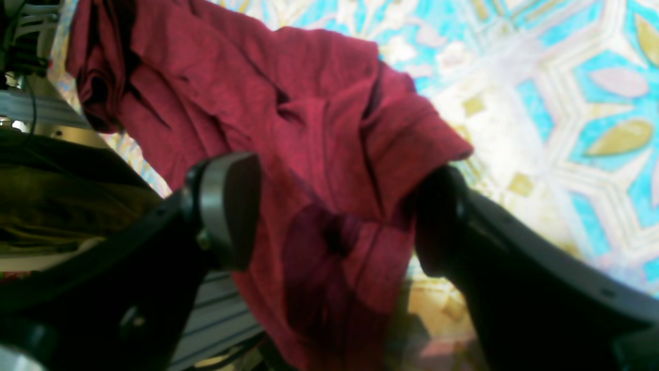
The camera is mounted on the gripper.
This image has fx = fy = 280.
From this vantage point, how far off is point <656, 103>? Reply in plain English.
Point <656, 103> has a depth from the camera of 8.3cm.
